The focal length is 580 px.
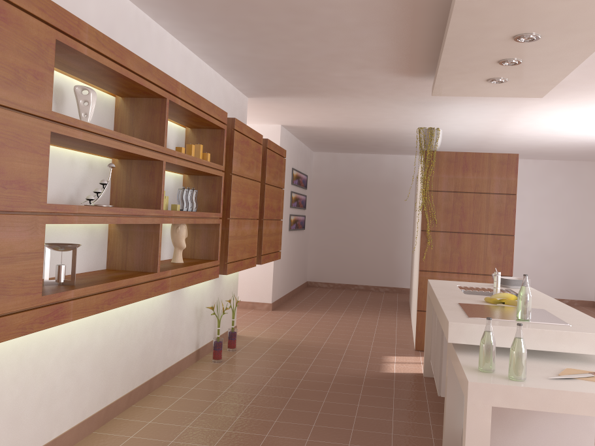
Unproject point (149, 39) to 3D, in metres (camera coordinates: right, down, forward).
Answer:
(-0.95, -1.18, 3.73)

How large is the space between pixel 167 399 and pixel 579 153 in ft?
25.2

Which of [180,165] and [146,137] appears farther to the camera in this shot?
[180,165]

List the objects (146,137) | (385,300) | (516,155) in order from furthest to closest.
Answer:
(385,300)
(516,155)
(146,137)

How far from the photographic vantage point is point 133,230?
3.18m

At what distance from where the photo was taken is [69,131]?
7.39 ft

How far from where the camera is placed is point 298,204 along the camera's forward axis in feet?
30.7

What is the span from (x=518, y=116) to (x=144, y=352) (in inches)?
183

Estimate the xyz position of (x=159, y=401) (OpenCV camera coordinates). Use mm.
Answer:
(-913, 1181, 3874)

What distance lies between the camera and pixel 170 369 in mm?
4364

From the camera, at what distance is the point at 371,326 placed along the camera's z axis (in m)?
7.01

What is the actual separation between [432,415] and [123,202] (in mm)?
2398

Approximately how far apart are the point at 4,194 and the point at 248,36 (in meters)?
2.49

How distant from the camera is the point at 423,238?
5.76 meters

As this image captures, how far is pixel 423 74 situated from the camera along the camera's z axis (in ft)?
15.5

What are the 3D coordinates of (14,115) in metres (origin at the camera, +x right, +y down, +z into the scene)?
(-0.94, -0.36, 1.94)

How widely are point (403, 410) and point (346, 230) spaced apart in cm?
679

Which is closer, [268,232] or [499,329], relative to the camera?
[499,329]

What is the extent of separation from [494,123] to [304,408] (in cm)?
443

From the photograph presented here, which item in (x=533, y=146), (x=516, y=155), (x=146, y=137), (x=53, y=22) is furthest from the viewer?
(x=533, y=146)

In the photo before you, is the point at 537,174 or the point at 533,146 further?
the point at 537,174

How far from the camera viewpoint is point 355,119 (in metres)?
7.06

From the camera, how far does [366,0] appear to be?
321 centimetres
